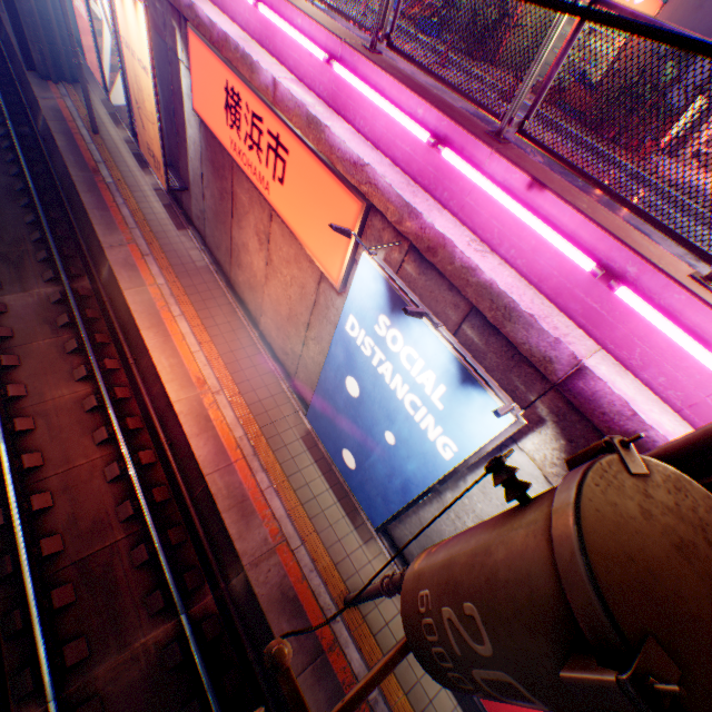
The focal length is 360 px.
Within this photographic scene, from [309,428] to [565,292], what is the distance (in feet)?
22.2

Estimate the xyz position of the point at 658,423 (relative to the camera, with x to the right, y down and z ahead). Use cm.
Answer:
(252, 56, 297)

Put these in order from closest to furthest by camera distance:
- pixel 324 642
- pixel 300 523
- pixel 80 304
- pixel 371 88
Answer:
1. pixel 371 88
2. pixel 324 642
3. pixel 300 523
4. pixel 80 304

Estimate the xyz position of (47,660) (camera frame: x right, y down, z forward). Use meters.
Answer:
(-5.23, 5.15, 6.03)

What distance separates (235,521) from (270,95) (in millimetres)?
7872

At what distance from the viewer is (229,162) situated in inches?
331

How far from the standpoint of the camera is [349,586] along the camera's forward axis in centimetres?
714

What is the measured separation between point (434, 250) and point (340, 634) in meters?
6.98

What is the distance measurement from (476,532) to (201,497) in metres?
7.94

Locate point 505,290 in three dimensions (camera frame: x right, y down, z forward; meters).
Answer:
(1.52, -0.66, 3.61)

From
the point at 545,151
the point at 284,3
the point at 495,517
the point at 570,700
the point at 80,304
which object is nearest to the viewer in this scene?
the point at 570,700

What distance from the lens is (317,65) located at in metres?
5.50

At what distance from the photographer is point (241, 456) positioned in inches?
320

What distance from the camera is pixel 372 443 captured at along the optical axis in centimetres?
575

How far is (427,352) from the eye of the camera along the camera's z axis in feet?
13.4

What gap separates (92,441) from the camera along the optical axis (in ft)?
28.2

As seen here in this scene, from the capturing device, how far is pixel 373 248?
177 inches

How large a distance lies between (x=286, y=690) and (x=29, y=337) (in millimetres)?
11762

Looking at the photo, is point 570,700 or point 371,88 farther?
point 371,88

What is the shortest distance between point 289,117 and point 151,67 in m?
6.02

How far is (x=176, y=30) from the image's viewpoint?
8391mm

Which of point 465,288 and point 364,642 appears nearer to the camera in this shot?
point 465,288

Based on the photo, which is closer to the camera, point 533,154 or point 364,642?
point 364,642
